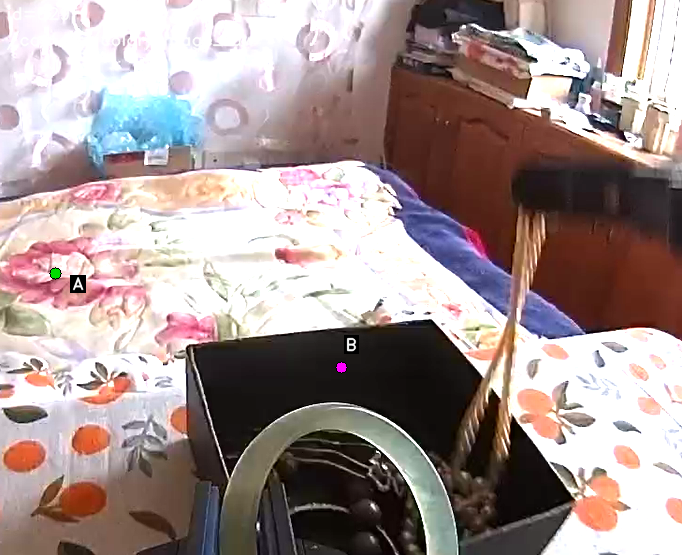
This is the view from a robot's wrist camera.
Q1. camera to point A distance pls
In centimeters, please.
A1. Relative to the camera, point A sits at a depth of 93.2 centimetres.

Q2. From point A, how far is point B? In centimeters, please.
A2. The 3D distance between point A and point B comes to 82.7 centimetres.

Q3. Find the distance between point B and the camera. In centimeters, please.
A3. The camera depth at point B is 27.7 centimetres.

